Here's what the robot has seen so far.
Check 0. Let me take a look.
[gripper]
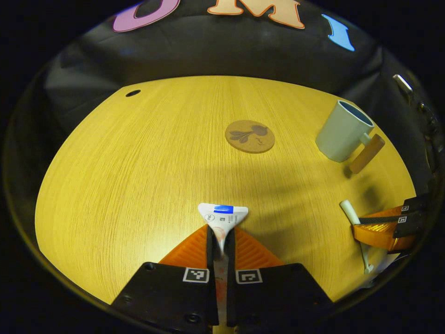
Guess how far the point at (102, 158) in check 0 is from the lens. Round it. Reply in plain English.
It's 8 inches away.

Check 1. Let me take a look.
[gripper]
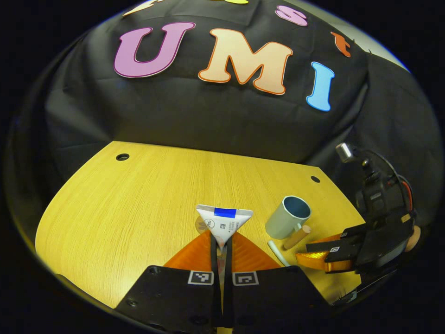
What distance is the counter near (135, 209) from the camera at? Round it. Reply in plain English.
Approximately 12 inches.

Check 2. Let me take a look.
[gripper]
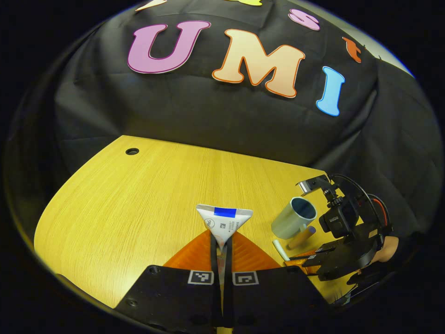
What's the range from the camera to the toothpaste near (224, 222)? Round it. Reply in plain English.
Approximately 5 inches.

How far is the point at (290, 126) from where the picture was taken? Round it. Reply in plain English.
23 inches, roughly.

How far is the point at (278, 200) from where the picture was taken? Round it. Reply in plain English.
Somewhere near 18 inches.

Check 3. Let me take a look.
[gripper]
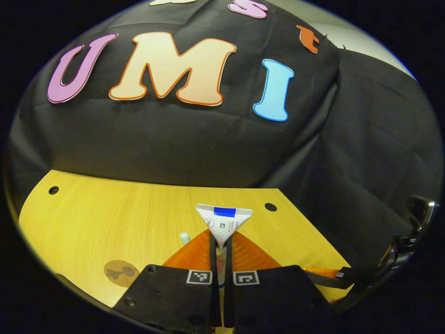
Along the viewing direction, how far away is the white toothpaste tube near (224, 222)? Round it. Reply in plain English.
Close to 5 inches.

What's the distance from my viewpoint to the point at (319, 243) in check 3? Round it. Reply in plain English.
I'd estimate 15 inches.

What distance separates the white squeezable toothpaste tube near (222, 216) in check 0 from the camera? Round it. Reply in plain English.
It's roughly 5 inches from the lens.

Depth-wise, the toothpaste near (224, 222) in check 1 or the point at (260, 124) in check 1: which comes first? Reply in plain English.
I'd say the toothpaste near (224, 222) in check 1.

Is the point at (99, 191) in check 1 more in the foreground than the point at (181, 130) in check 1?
yes

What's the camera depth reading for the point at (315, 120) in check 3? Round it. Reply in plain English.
The depth is 21 inches.

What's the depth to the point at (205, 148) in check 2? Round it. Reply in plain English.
About 25 inches.

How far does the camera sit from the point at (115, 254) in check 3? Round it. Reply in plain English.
Estimated at 8 inches.

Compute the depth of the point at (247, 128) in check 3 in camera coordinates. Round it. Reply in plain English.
19 inches.

